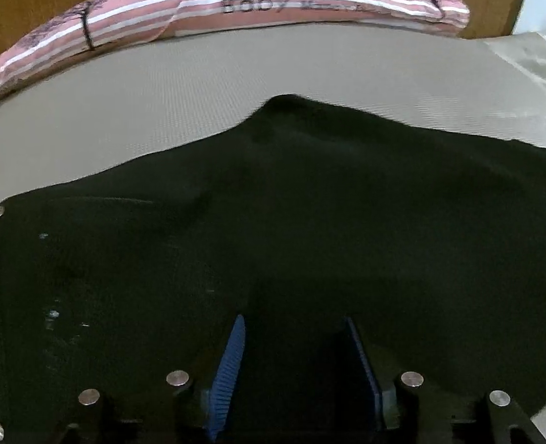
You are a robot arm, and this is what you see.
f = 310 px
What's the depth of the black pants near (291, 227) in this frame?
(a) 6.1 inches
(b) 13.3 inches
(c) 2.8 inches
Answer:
a
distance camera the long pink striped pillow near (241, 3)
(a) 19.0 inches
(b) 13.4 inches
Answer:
b
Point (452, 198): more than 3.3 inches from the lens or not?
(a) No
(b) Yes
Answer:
b
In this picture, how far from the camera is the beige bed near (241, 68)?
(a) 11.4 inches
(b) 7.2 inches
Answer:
a
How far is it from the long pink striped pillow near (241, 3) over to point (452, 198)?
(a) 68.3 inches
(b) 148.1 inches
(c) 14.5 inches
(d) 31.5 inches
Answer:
c
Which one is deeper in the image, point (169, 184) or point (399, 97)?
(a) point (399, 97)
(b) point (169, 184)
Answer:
a
